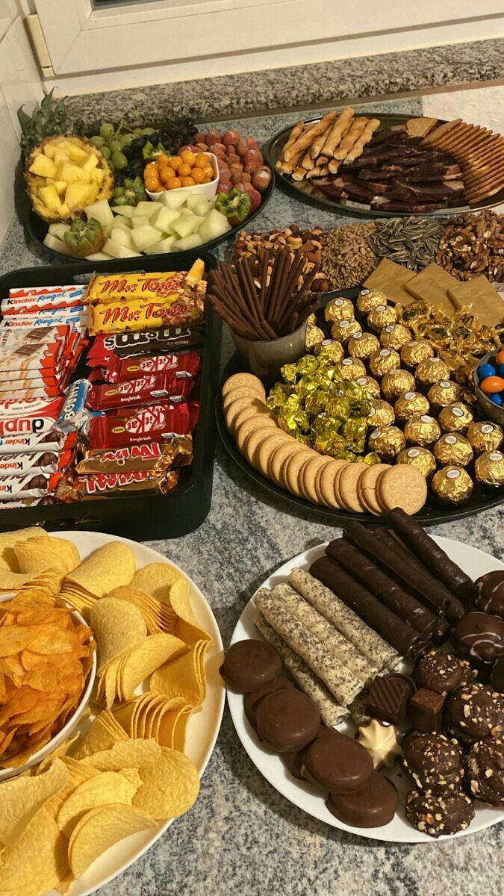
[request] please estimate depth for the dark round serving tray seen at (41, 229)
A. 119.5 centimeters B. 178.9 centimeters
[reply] A
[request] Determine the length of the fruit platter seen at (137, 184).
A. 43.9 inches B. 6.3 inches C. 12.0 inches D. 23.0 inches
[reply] C
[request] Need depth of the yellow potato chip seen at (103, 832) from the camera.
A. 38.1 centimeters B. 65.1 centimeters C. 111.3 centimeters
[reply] B
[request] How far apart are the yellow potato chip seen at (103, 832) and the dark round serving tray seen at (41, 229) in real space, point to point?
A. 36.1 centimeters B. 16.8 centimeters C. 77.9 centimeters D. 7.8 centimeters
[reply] C
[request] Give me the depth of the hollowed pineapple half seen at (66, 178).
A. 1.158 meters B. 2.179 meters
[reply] A
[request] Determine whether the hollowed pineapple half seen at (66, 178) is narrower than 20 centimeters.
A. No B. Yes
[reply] B
